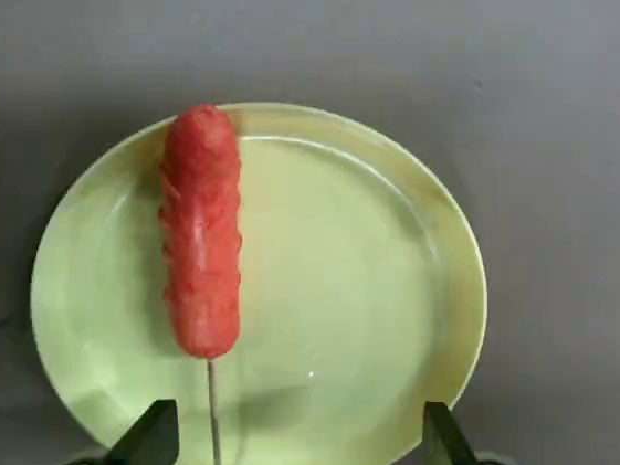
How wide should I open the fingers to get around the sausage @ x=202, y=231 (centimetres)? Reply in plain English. To grasp the sausage @ x=202, y=231, the gripper must open about 2.4cm.
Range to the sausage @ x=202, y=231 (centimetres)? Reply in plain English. From where the picture was taken, the sausage @ x=202, y=231 is about 13.6cm away.
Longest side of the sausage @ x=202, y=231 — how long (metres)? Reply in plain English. A ruler laid along the sausage @ x=202, y=231 would read about 0.085m.
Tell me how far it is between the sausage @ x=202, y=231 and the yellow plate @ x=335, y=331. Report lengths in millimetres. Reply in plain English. A string stretched from the sausage @ x=202, y=231 to the yellow plate @ x=335, y=331 would measure 84mm.
